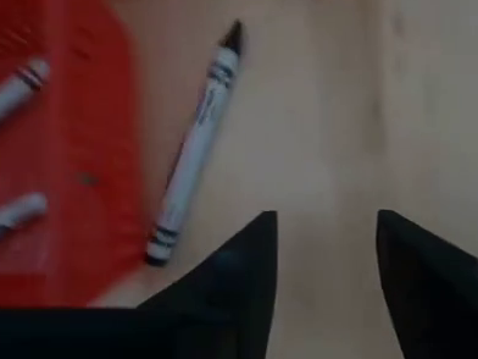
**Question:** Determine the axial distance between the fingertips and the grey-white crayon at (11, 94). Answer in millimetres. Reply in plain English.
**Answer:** The gripper's remaining advance to be level with the grey-white crayon at (11, 94) is 55 mm.

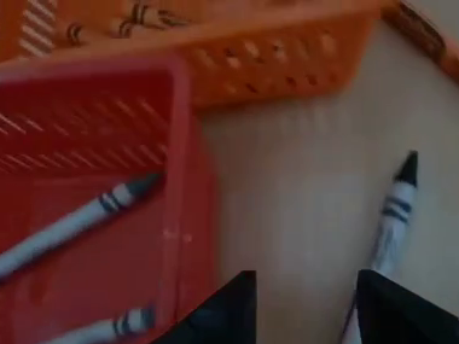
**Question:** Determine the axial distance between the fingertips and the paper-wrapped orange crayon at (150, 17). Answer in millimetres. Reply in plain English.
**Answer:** The gripper's remaining advance to be level with the paper-wrapped orange crayon at (150, 17) is 88 mm.

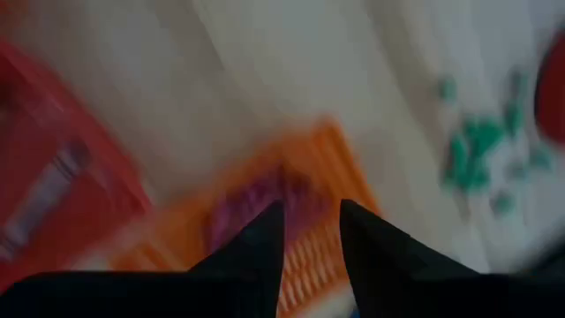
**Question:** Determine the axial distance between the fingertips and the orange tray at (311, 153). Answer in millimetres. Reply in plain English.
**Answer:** The gripper's remaining advance to be level with the orange tray at (311, 153) is 118 mm.

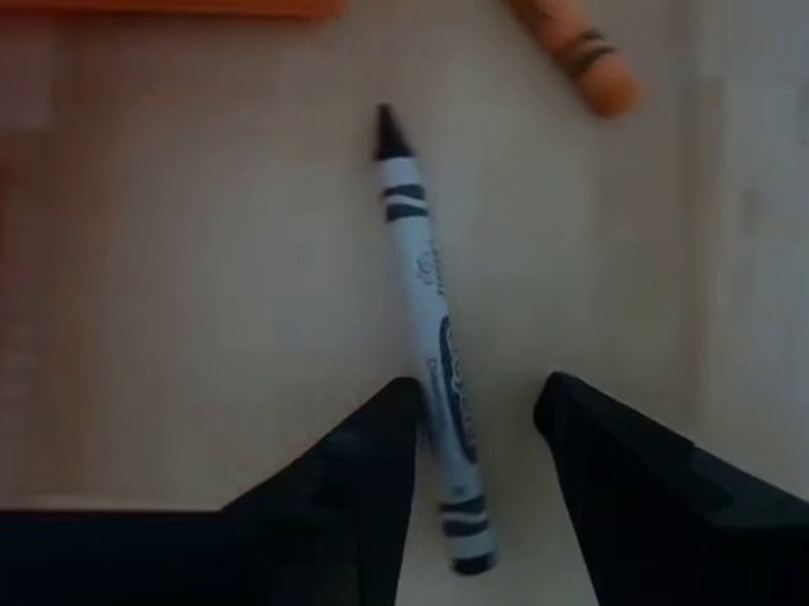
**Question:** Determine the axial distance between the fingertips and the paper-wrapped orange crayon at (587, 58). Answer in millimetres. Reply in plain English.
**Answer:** The gripper's remaining advance to be level with the paper-wrapped orange crayon at (587, 58) is 13 mm.

